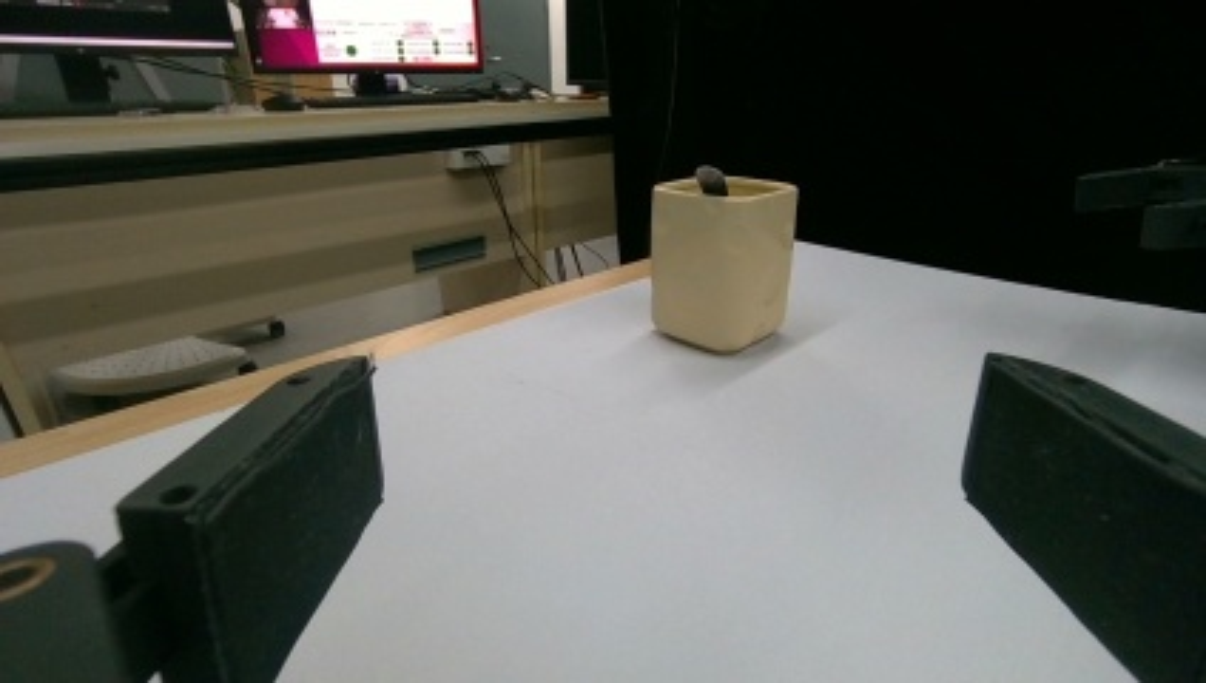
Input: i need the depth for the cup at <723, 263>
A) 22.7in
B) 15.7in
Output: B
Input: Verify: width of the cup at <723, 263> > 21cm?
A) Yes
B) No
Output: B
